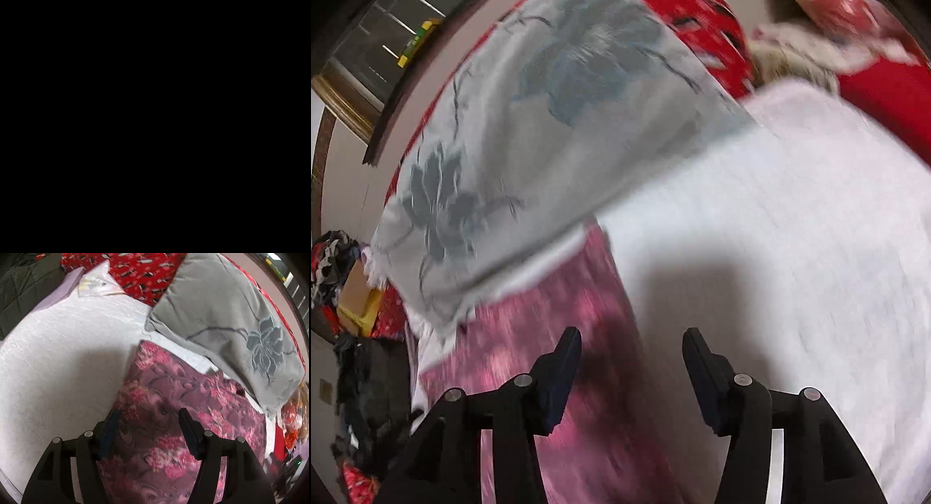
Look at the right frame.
Measured from the camera, the point at [668, 85] is 20 cm away.
By my estimate, the bedspread seen at [805, 253] is 12 cm from the camera.
The point at [510, 413] sits 6 cm from the camera.
The point at [611, 353] has a depth from the camera of 15 cm.
